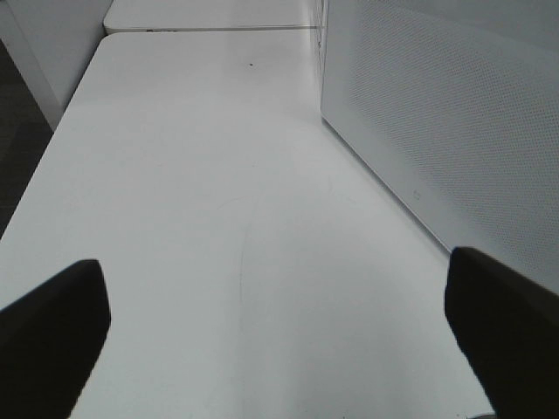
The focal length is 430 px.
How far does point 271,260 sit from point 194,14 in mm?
507

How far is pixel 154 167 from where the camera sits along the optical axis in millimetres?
509

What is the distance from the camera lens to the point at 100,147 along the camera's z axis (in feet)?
1.753

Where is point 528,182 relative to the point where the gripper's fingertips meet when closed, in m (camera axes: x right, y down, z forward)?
(0.171, -0.037, 0.176)

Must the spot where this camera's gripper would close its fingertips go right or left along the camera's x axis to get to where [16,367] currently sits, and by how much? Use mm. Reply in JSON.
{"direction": "left", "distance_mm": 49}

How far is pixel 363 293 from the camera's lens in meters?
0.395

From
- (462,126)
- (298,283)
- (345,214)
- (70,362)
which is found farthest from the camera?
(345,214)

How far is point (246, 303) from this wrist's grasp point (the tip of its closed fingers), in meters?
0.282

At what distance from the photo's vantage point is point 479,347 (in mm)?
107

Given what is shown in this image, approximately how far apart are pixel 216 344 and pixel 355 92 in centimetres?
28.3

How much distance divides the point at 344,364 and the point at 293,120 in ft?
1.019

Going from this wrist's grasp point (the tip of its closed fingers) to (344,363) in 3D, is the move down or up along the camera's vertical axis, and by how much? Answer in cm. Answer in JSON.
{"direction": "down", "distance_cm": 11.0}

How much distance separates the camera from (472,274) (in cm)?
10.7

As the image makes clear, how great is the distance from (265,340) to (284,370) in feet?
0.098

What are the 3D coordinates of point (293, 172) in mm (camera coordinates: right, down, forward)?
(19, -21, 497)

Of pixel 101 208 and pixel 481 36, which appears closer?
pixel 481 36

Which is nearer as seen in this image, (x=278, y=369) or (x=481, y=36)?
(x=481, y=36)

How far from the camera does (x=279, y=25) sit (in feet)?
2.323

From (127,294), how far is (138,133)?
22.8cm

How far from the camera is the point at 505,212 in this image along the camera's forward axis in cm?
32.6

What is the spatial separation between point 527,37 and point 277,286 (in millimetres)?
275

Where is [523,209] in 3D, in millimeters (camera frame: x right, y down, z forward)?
(174, 14, 309)

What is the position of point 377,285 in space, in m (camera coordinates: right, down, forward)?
(0.092, 0.088, 0.400)

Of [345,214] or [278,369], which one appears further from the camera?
[345,214]

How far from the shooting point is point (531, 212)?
0.995 feet

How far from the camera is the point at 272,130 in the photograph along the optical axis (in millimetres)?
545

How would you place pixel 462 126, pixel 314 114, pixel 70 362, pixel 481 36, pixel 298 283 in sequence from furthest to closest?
1. pixel 314 114
2. pixel 298 283
3. pixel 462 126
4. pixel 481 36
5. pixel 70 362
